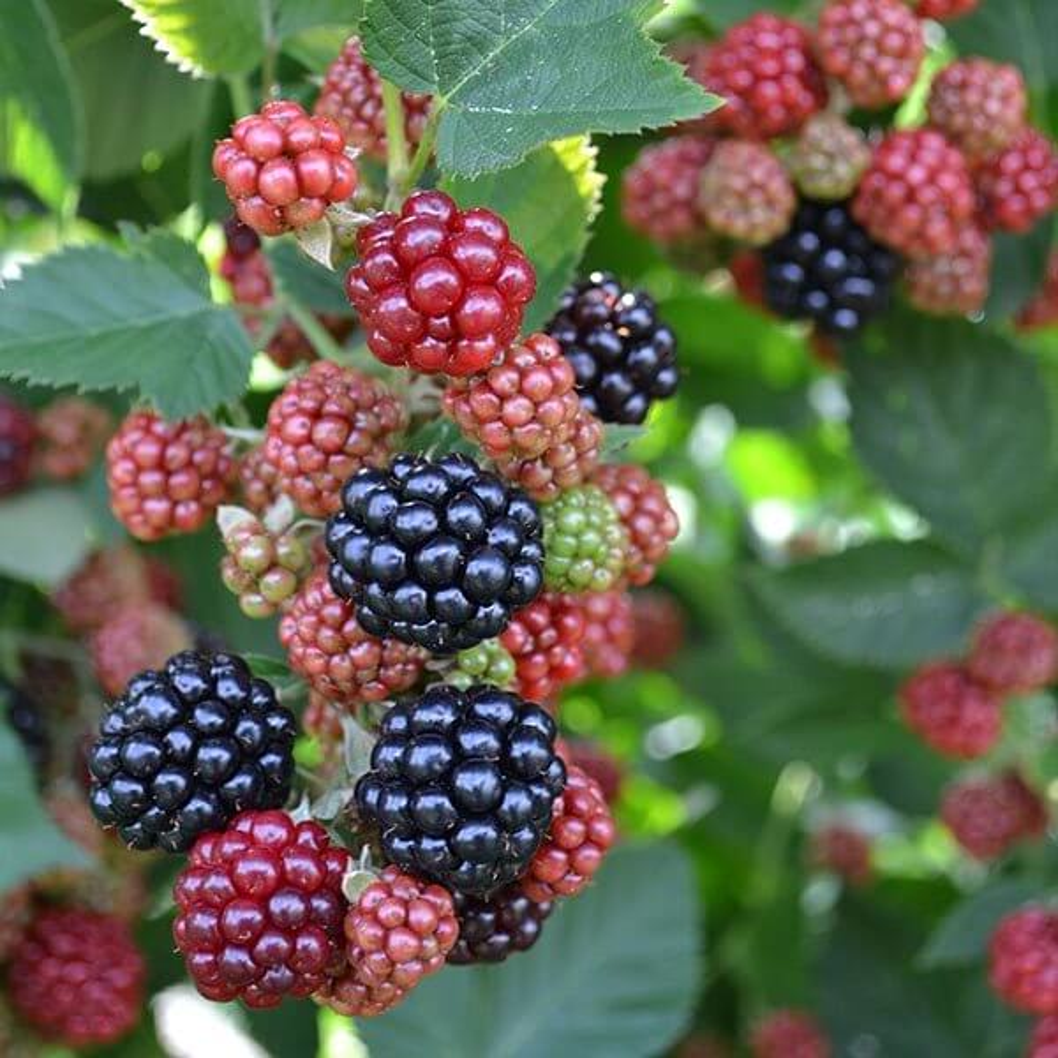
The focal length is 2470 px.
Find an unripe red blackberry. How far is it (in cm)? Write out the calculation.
Location: (439, 286)
Opposite edges: (357, 233), (517, 334)
Span in the image = √((517 − 357)² + (334 − 233)²) = 189 px
Real span ≈ 2.1 cm
Distance = focal length × real span / span in the image = 2470 × 2.1 / 189 = 27.4 cm
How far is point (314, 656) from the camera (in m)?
0.29
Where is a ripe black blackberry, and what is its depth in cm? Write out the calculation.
Location: (434, 551)
Opposite edges: (325, 535), (542, 568)
Span in the image = √((542 − 325)² + (568 − 535)²) = 219 px
Real span ≈ 2.5 cm
Distance = focal length × real span / span in the image = 2470 × 2.5 / 219 = 28.2 cm
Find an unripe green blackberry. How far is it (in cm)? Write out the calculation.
Location: (582, 542)
Opposite edges: (582, 485), (582, 589)
Span in the image = 589 − 485 = 104 px
Real span ≈ 1.3 cm
Distance = focal length × real span / span in the image = 2470 × 1.3 / 104 = 30.9 cm
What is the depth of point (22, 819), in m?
0.37
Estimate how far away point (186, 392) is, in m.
0.32
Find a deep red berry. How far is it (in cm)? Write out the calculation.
Location: (261, 910)
Opposite edges: (238, 997), (288, 815)
Span in the image = √((288 − 238)² + (997 − 815)²) = 189 px
Real span ≈ 2.1 cm
Distance = focal length × real span / span in the image = 2470 × 2.1 / 189 = 27.4 cm
